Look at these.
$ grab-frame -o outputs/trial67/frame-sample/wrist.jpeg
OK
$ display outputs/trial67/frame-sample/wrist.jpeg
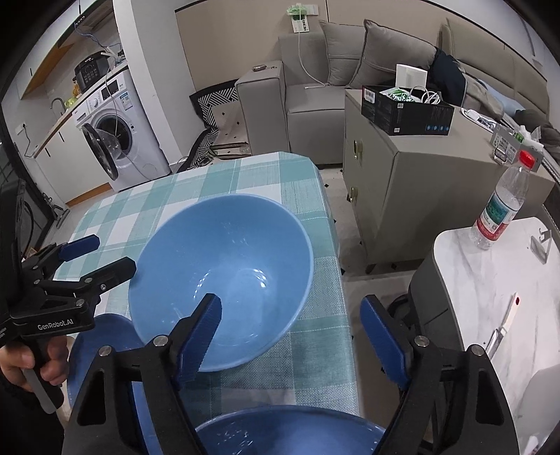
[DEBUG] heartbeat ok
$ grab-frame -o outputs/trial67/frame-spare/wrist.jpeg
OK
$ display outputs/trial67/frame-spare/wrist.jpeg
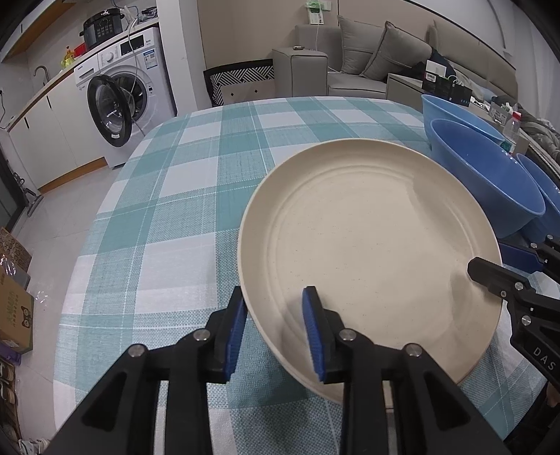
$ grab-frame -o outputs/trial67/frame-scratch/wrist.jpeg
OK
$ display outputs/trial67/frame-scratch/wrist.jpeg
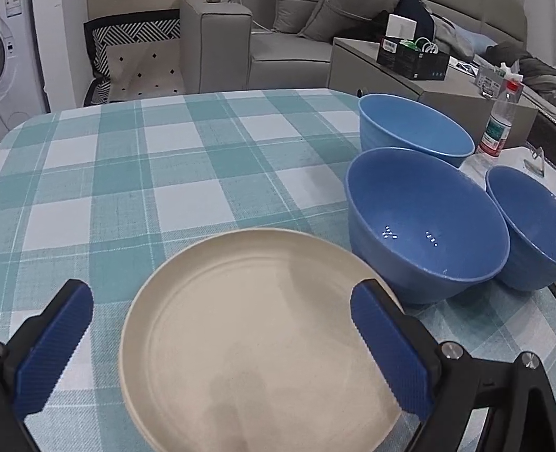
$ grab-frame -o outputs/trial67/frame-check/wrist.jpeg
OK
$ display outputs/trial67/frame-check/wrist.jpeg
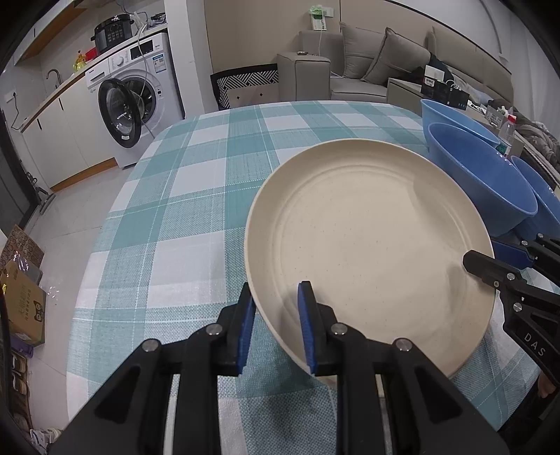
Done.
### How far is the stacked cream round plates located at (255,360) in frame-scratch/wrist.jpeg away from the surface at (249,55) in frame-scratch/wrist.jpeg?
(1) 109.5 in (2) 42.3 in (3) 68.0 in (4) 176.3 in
(2) 42.3 in

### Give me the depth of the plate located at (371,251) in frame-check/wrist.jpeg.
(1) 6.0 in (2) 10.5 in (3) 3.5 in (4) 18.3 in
(1) 6.0 in

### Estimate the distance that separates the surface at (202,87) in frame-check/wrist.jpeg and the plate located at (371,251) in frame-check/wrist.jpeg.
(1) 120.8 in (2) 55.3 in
(2) 55.3 in

